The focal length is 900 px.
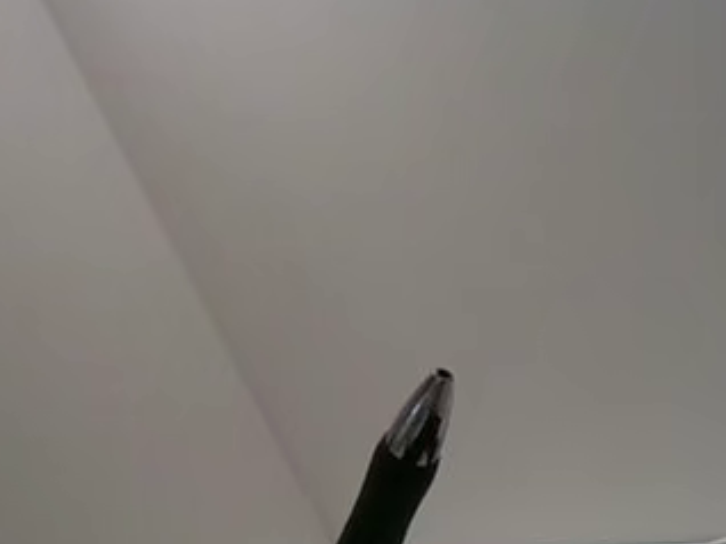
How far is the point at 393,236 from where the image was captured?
2.350ft

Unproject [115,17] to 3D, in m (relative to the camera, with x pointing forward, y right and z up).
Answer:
(0.918, -0.245, 0.251)

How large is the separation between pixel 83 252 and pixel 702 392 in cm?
65.4

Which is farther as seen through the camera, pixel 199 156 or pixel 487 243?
pixel 199 156

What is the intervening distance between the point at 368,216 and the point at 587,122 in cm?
23.7

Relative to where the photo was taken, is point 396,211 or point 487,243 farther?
point 396,211

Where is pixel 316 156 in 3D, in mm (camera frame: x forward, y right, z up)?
(754, -38, 94)

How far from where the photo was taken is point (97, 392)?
927mm

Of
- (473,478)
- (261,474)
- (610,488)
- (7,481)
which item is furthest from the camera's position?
(261,474)

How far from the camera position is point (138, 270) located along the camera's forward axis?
0.984m

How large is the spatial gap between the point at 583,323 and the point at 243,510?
529mm

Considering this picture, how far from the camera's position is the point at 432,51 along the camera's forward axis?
610 mm

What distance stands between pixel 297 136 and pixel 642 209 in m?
0.326

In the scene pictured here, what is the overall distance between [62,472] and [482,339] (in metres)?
0.466

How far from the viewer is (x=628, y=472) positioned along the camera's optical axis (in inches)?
24.21

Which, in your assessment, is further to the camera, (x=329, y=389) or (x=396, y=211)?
(x=329, y=389)

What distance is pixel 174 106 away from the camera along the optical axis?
35.36 inches

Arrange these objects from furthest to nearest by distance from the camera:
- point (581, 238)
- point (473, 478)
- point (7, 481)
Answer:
point (7, 481)
point (473, 478)
point (581, 238)

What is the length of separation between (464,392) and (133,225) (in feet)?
1.484

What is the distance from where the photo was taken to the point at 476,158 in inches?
24.25

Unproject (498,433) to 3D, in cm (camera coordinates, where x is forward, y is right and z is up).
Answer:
(71.2, 10.9, -12.9)

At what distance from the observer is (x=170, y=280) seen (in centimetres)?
100.1

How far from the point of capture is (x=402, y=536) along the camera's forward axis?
0.165m
